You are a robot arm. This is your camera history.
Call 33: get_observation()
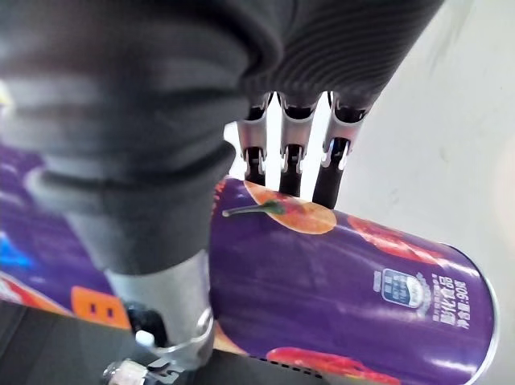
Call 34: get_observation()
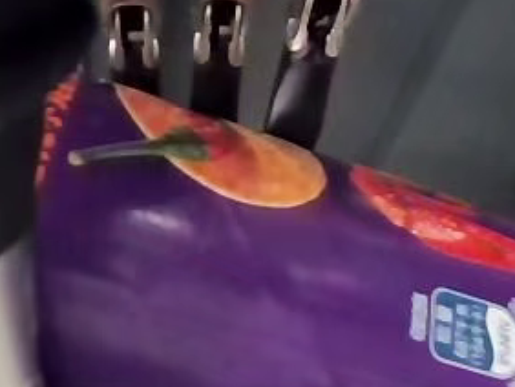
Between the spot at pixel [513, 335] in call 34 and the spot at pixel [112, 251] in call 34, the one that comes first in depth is the spot at pixel [112, 251] in call 34.
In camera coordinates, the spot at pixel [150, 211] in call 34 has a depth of 92 millimeters.
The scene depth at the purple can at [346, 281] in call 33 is 87 millimeters.
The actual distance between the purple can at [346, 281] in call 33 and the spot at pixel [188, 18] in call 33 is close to 87 millimeters.
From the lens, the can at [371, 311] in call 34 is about 102 millimeters away.
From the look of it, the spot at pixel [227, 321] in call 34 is 94 millimeters from the camera.
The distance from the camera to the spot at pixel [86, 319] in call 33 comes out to 84 millimeters.
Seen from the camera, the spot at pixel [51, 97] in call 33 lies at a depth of 38 millimeters.
